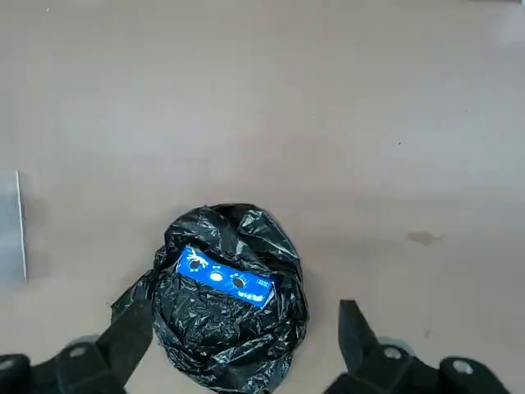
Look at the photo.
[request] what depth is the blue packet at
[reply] approx. 0.583 metres
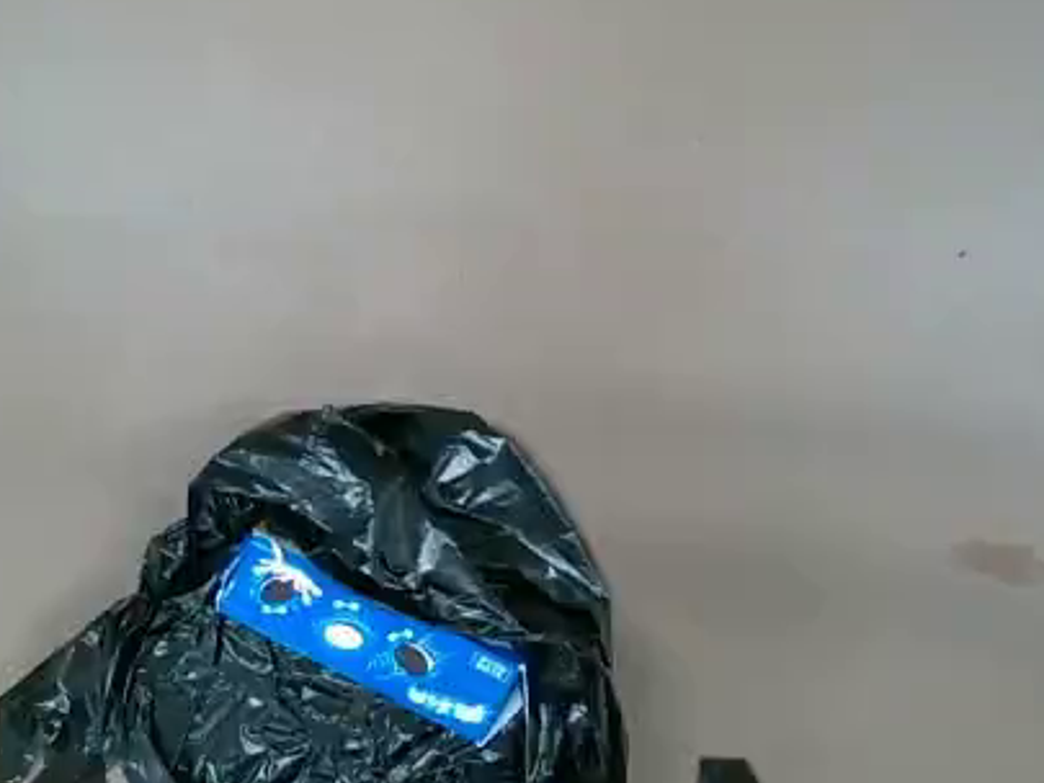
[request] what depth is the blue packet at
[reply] approx. 0.575 metres
